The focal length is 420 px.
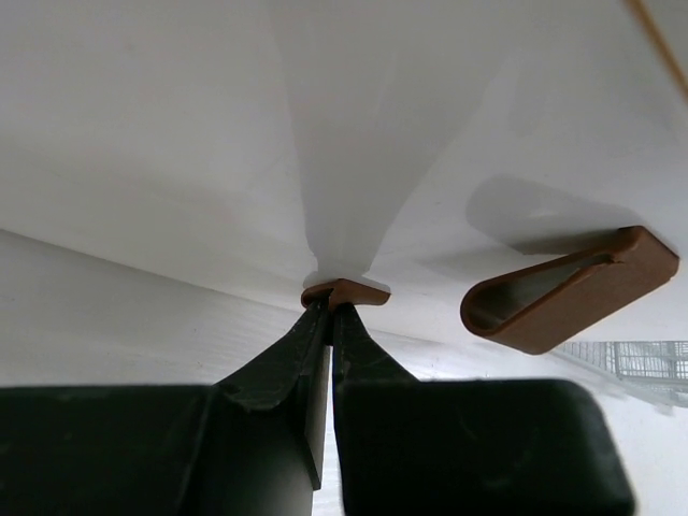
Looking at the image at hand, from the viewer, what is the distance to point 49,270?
13.6 centimetres

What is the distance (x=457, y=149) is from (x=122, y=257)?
12.5 cm

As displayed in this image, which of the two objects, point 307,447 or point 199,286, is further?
point 199,286

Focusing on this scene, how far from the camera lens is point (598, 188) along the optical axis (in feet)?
0.199

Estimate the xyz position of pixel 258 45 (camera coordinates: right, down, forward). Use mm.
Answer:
(-10, -24, 46)

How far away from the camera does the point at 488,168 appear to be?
0.060 m

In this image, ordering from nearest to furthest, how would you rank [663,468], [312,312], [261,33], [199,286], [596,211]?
[261,33] < [596,211] < [312,312] < [199,286] < [663,468]

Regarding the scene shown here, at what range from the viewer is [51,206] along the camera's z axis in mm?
107

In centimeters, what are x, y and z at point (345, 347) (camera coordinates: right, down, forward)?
(0.0, 1.9, 9.8)

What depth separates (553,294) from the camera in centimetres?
7.5

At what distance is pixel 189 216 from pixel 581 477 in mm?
91

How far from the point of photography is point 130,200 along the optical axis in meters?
0.094

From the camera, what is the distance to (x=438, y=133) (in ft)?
0.179

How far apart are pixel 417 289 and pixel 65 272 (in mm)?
116

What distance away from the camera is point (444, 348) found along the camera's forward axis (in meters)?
0.252

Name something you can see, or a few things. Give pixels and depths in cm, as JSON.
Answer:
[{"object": "brown handle", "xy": [346, 290], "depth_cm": 13.4}]

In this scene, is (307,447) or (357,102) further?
(307,447)

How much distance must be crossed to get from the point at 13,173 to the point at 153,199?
0.098 ft
